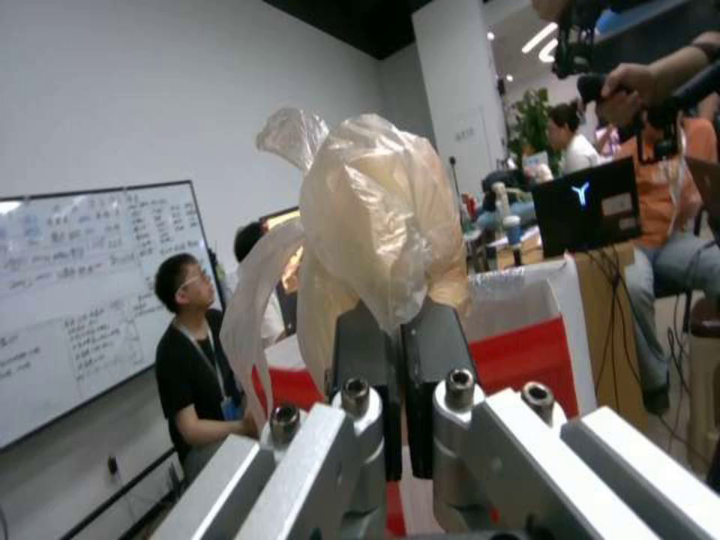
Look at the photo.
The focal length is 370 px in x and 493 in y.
Query: Straight-line distance, the surface at <166, 153> to the surface at <181, 376> in meters? Roughly is fine.
Result: 1.4
Query: Would you say the surface at <108, 255> is behind the surface at <268, 63>, depth-wise, from the camera's view?
Result: no
Query: Distance of the surface at <118, 41> from the lens in meters? Roughly is fine.
Result: 2.3
Query: I want the one farther from the camera, the surface at <121, 263> or the surface at <181, 376>.
Result: surface at <121, 263>
Query: Along the viewing direction, how far away is the surface at <54, 142> in meters? Roughly is fine.
Result: 2.0
Query: In this picture, how far from the camera is the surface at <166, 153> in meters? Roughly is fine.
Result: 2.5
Query: dist the surface at <121, 263> to the surface at <268, 63> in meters? Roughly is fine.
Result: 2.0
